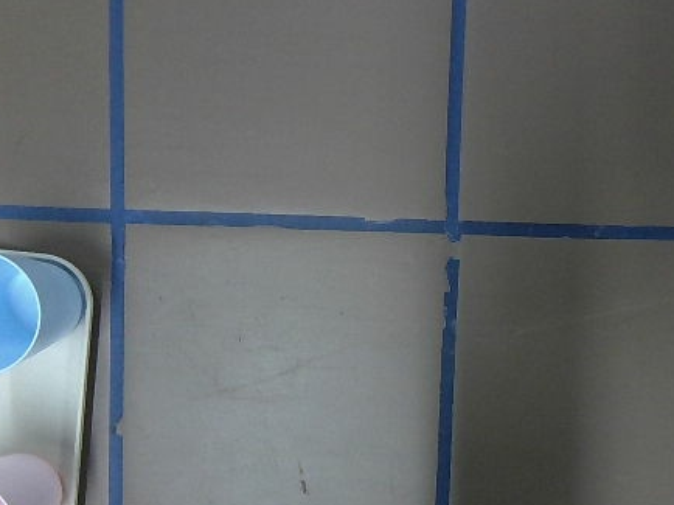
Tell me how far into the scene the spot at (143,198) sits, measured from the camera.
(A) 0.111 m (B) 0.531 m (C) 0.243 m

(B) 0.531 m

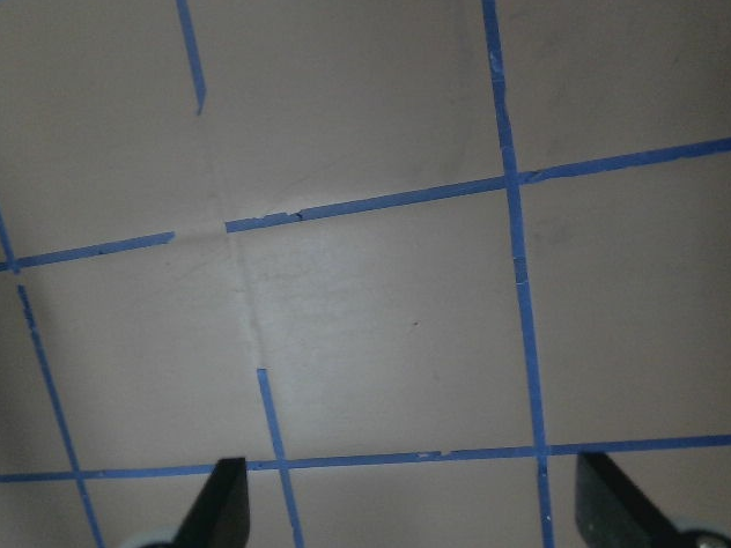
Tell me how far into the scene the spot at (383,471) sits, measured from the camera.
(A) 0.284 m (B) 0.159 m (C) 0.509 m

(C) 0.509 m

